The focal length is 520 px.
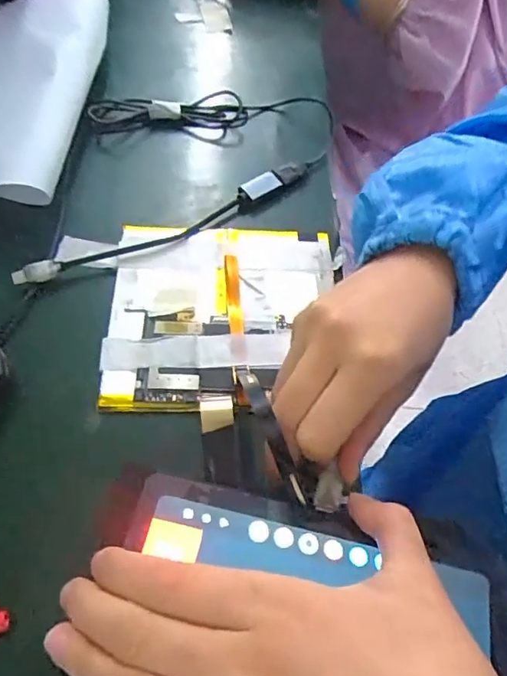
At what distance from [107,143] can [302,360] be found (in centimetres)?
24.8

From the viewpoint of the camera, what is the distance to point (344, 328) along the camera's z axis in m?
0.209

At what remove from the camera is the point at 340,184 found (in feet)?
2.169

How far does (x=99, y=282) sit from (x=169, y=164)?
11.7cm

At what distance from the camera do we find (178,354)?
272mm

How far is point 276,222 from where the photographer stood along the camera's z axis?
33.6 cm

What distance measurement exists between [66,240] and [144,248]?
50 millimetres

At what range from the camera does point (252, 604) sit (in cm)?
16.0

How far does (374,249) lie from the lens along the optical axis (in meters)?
0.258

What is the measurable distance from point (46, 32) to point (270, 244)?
23.1 cm

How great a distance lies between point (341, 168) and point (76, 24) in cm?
38.0

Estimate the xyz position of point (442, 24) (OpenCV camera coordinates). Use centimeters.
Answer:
(17.1, -28.4, 47.1)

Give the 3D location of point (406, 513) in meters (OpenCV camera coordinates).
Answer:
(0.058, 0.067, 0.196)

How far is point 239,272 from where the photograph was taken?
308 mm

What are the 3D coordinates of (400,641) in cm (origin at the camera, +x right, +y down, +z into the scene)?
(4.4, 9.2, 15.5)

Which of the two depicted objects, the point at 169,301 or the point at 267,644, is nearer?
the point at 267,644

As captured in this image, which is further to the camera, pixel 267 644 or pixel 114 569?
pixel 114 569

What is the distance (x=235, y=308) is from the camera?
292 millimetres

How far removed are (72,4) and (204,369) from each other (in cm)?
30.6

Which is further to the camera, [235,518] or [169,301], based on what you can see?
[169,301]

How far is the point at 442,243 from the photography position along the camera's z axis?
9.40 inches

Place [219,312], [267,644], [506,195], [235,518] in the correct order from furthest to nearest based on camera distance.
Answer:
[219,312] > [506,195] > [235,518] > [267,644]

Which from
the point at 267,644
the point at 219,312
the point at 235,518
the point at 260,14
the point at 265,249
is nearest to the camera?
the point at 267,644
